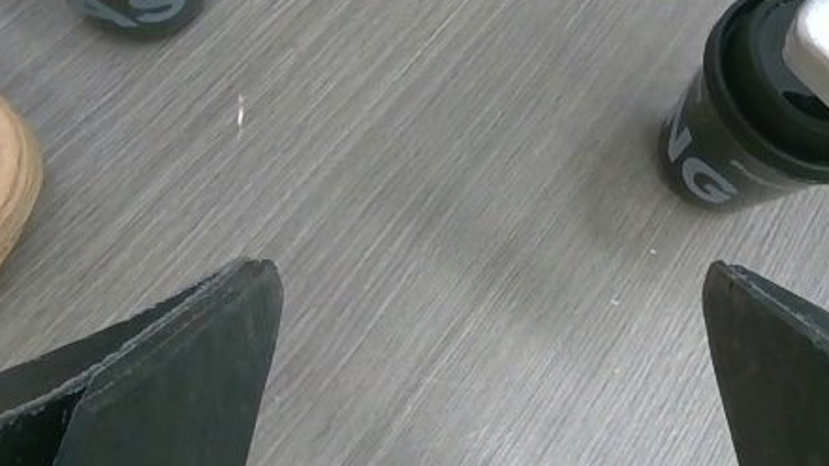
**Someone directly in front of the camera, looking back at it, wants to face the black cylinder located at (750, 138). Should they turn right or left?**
left

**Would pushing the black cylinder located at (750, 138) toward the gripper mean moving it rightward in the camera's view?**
no

